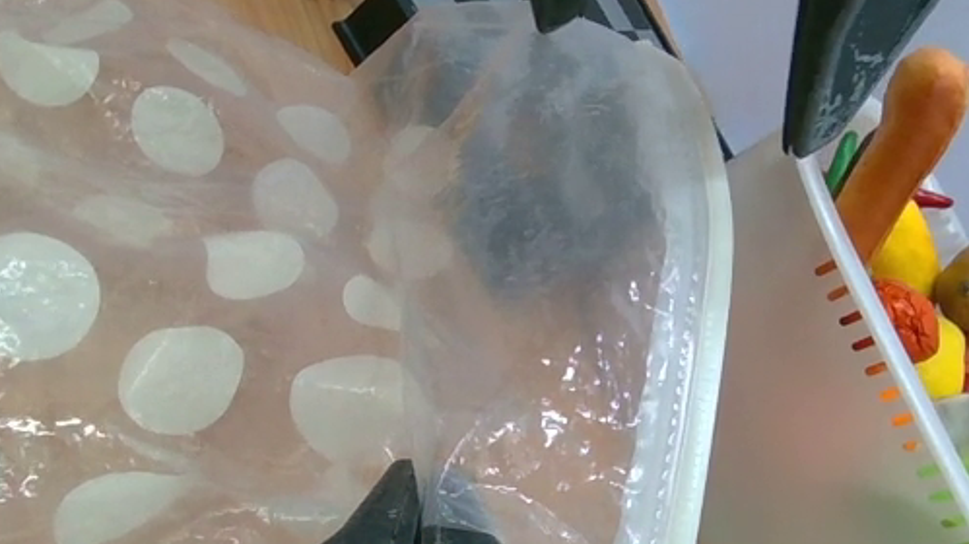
If a grayscale depth render shows close things white and distant things black, which would be blacker, the carrot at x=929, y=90 or the yellow fruit at x=917, y=261? Format: JSON
=> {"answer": "the yellow fruit"}
Which of the carrot or the yellow fruit at x=917, y=261 could the wrist camera touch with a longer straight move? Format: JSON
=> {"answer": "the yellow fruit"}
What sign is the carrot's horizontal offset from centre if leftward counts as positive, positive or negative? Format: JSON
=> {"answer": "negative"}
Should the camera swing left or right to carry the yellow fruit at x=917, y=261 away from the centre of the view? Format: JSON
=> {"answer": "left"}
If the gripper is at the image centre, which way, left or right, must it move in the image to reach the carrot? Format: JSON
=> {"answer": "right"}
